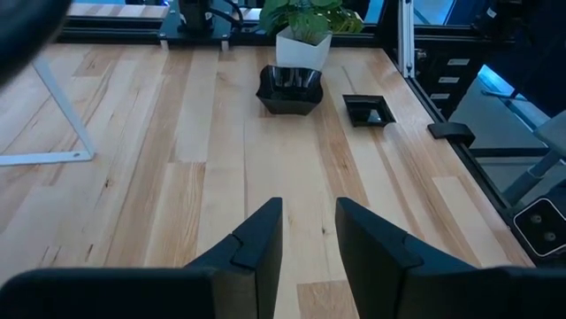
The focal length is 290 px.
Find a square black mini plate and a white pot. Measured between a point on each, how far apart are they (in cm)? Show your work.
Square black mini plate: pixel (370, 113), depth ≈ 41.0 cm
White pot: pixel (297, 54), depth ≈ 43.0 cm
Gap across the image ≈ 13.8 cm
Depth gap = 43.0 − 41.0 = 2.0 cm
Straight-line distance = √(gap across the image² + depth gap²) = √(13.8² + 2.0²) = 13.9 cm
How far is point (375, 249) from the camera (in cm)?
7.1
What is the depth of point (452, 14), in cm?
265.9
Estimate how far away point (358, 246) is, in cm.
8.2
